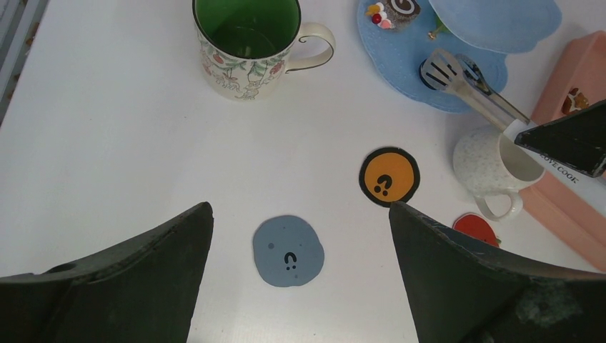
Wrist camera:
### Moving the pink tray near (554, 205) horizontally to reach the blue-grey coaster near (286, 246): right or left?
left

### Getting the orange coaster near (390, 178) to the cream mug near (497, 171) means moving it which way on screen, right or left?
right

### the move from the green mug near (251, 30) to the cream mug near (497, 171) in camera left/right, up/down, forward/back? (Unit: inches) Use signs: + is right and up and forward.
[12, -7, -1]

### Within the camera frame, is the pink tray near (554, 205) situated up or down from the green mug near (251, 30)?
down

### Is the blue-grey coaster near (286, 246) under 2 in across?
No

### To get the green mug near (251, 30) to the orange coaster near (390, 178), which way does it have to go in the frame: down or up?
down

